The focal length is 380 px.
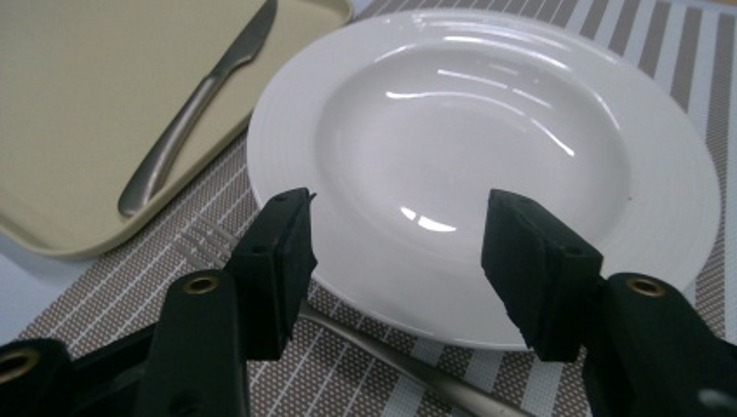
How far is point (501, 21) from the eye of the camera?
23.1 centimetres

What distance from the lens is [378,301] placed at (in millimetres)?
135

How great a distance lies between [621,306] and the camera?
0.205 ft

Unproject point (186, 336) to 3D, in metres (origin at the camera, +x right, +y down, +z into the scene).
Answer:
(-0.028, 0.020, 0.057)

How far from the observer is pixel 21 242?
0.564 ft

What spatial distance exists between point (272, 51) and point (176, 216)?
0.144 m

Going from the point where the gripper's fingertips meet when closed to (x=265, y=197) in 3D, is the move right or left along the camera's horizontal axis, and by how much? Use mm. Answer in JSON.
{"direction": "left", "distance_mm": 52}

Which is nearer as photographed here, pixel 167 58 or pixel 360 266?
pixel 360 266

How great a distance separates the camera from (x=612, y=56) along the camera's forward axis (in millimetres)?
213

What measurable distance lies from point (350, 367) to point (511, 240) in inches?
3.83

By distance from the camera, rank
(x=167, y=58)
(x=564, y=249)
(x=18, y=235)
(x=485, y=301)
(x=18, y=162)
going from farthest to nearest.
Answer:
1. (x=167, y=58)
2. (x=18, y=162)
3. (x=18, y=235)
4. (x=485, y=301)
5. (x=564, y=249)

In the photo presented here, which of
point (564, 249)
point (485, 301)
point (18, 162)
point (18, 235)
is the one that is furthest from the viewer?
point (18, 162)

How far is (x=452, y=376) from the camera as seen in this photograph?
14.9 cm

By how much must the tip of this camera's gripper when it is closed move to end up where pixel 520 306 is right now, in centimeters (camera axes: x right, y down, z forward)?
(2.5, 1.5, -2.9)

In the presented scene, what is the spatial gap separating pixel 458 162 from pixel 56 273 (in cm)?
20.7

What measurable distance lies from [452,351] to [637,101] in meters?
0.160

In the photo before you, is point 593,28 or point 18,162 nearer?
point 18,162

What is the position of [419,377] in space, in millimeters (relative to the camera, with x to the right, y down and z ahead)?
(20, 67, 148)

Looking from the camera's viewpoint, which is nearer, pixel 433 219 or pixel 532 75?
pixel 433 219

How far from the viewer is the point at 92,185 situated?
0.671 ft

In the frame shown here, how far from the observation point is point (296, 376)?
0.498 feet

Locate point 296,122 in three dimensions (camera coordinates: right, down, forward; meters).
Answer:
(-0.036, -0.043, 0.190)

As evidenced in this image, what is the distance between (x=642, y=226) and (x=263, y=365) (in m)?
0.169

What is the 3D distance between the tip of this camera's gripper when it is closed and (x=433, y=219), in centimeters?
7.9

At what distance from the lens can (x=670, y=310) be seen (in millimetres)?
62

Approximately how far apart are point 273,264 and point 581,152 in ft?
0.614

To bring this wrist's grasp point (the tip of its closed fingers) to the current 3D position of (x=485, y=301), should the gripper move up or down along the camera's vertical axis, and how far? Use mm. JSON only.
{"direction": "down", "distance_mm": 28}
